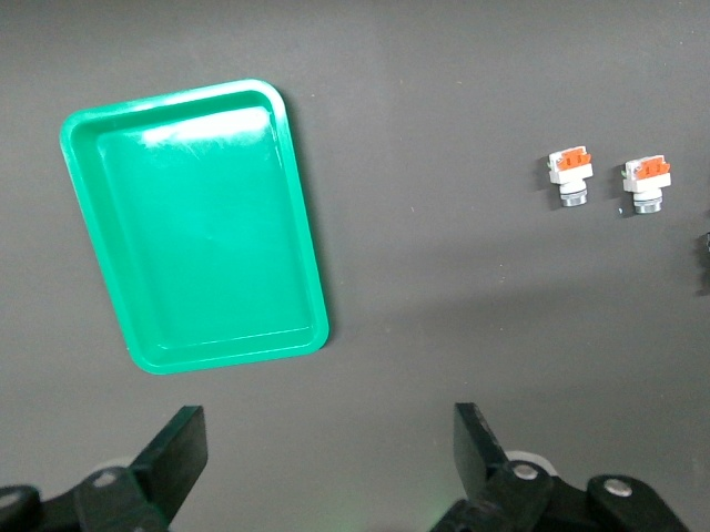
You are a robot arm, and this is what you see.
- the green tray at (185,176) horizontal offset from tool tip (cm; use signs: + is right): -20.0
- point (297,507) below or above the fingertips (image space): below
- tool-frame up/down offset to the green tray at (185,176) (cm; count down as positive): -14.5
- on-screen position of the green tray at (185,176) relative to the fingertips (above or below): above
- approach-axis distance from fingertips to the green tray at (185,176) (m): 0.371
